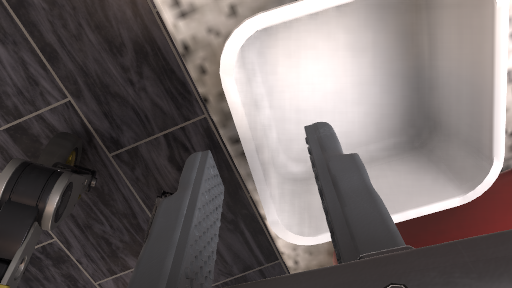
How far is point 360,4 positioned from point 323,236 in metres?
0.11

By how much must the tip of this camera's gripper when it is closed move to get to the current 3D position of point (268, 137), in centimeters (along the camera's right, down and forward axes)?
(0.4, -0.9, 4.0)

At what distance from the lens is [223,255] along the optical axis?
4.167ft

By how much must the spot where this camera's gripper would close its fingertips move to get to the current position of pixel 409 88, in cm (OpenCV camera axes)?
(7.6, -3.4, 3.7)

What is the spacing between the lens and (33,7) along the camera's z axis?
885mm

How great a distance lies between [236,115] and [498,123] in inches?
4.16

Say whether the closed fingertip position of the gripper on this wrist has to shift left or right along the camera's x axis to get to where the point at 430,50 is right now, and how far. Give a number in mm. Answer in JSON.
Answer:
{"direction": "right", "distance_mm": 80}

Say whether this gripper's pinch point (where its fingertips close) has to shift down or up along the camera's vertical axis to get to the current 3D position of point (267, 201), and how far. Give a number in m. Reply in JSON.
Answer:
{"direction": "down", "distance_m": 0.018}

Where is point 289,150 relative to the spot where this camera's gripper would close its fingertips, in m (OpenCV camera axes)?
(0.015, -0.002, 0.048)

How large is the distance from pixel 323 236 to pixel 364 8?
0.11 meters

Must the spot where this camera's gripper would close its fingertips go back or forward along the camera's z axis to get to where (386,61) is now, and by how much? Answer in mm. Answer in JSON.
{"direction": "forward", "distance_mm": 30}

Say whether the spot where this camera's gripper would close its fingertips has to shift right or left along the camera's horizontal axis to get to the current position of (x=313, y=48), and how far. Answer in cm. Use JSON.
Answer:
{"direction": "right", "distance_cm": 2.5}

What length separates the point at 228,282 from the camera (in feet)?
4.35

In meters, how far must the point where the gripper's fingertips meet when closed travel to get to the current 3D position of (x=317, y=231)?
0.05

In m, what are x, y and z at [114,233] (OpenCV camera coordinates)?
(-0.456, 0.289, 1.193)

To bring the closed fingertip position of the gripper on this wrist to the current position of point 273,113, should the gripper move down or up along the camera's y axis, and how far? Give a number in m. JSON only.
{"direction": "up", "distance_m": 0.022}

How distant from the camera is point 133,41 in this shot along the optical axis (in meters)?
0.94

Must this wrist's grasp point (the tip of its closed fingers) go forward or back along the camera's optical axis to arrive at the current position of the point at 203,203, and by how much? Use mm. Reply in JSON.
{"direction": "back", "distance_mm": 29}

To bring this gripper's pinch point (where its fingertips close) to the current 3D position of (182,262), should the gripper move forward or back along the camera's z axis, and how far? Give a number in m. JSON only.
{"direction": "back", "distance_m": 0.058}

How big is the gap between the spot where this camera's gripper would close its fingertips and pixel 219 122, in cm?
4.9
